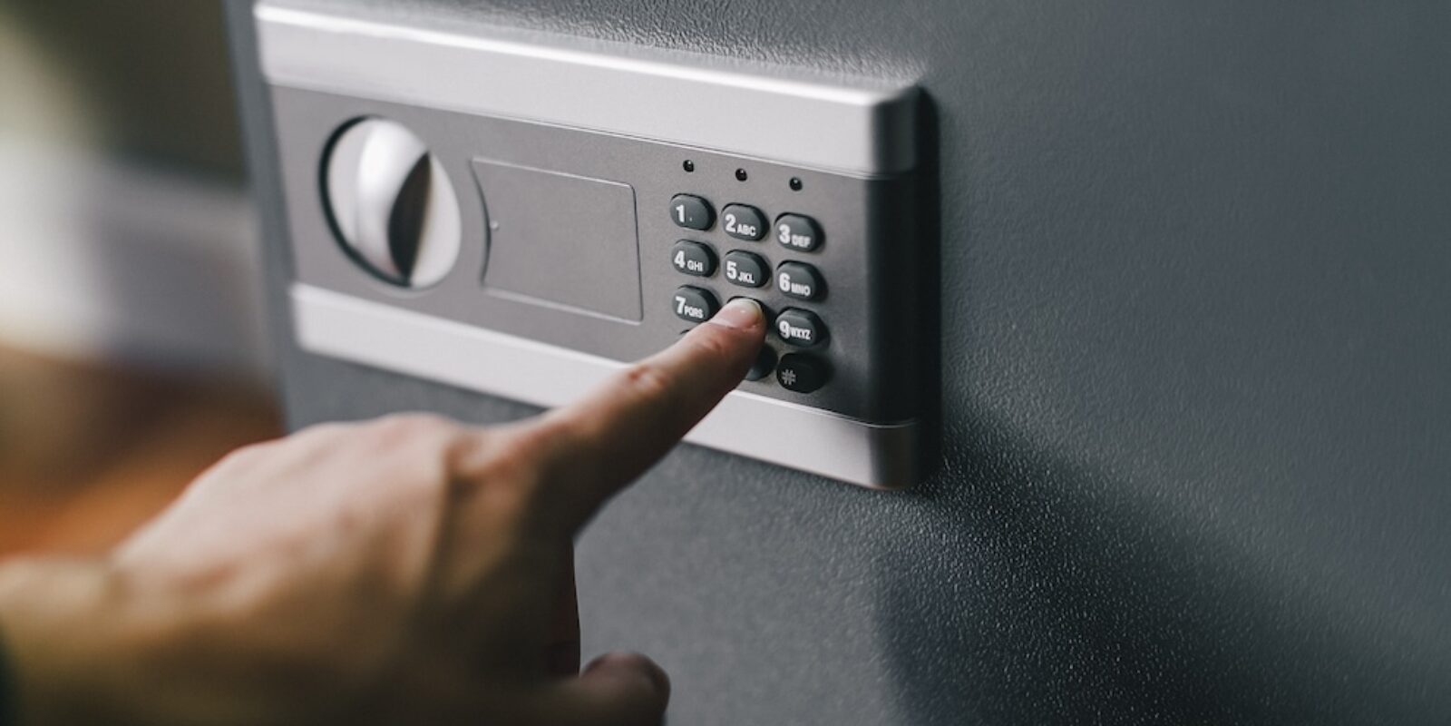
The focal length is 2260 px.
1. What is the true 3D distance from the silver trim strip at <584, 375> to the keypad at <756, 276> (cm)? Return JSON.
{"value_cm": 6.8}
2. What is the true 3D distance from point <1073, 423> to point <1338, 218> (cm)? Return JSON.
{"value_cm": 8.2}
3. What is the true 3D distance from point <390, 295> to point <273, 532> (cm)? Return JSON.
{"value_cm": 15.5}
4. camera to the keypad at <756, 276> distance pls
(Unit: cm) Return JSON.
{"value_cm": 54.6}
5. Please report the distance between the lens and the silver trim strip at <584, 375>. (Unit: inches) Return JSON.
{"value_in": 23.3}
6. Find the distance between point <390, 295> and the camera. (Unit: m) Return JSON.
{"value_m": 0.626}
